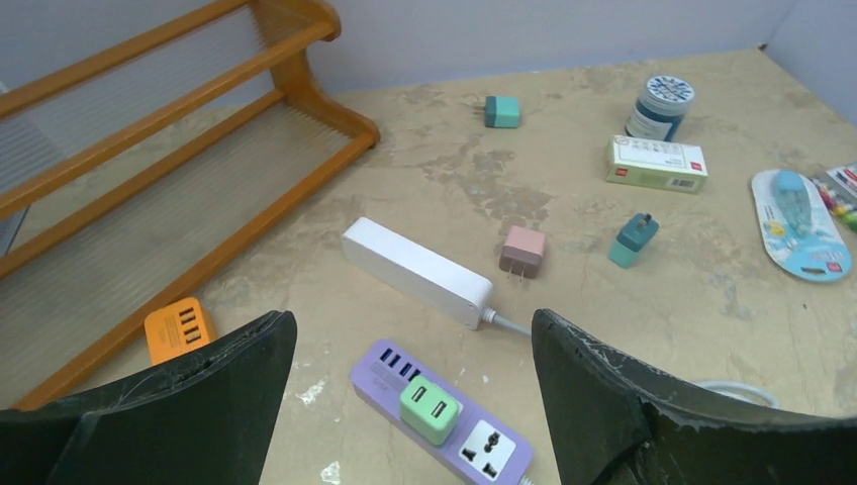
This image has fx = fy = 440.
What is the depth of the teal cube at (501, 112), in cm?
60.3
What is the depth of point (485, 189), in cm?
53.8
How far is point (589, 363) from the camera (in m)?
0.095
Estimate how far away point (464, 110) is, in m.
0.632
